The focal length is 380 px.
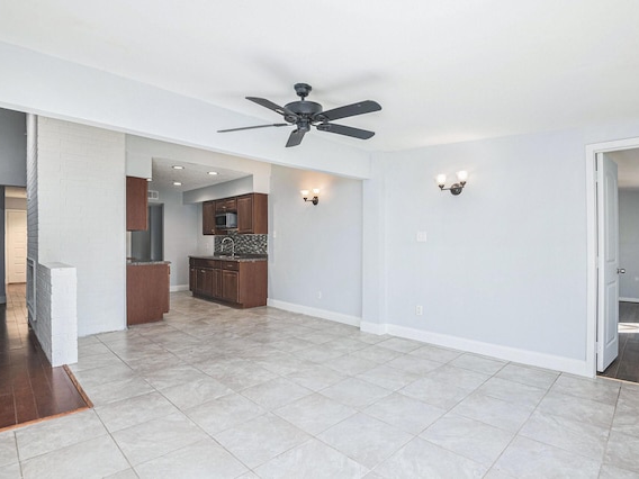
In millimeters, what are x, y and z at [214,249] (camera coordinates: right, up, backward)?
(-2498, -229, -9096)

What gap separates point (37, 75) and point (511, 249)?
4.22 metres

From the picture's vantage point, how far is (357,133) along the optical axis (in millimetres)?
2987

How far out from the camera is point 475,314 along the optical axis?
13.7ft

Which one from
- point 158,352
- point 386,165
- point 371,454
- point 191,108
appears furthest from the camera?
point 386,165

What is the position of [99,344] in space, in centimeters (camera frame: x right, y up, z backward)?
(-254, -122, -445)

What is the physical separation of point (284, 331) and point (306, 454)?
9.57ft

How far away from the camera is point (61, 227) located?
4710mm

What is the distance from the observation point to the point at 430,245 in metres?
4.54

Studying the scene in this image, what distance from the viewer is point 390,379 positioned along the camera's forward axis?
3.37 m

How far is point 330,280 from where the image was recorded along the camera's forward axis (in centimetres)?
581

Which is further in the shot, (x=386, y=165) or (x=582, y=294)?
(x=386, y=165)

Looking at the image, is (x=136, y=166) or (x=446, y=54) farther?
(x=136, y=166)

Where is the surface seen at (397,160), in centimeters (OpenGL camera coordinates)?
(101, 102, -483)

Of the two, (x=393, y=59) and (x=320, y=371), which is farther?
(x=320, y=371)

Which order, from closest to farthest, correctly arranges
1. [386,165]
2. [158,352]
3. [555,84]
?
[555,84], [158,352], [386,165]

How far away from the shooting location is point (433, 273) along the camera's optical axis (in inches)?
178

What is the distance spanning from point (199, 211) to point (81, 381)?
6470mm

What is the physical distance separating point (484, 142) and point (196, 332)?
13.9 ft

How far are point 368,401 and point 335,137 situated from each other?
9.07ft

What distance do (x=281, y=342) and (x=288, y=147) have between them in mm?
2296

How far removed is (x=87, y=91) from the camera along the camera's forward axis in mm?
2615

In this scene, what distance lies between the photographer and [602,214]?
3521mm
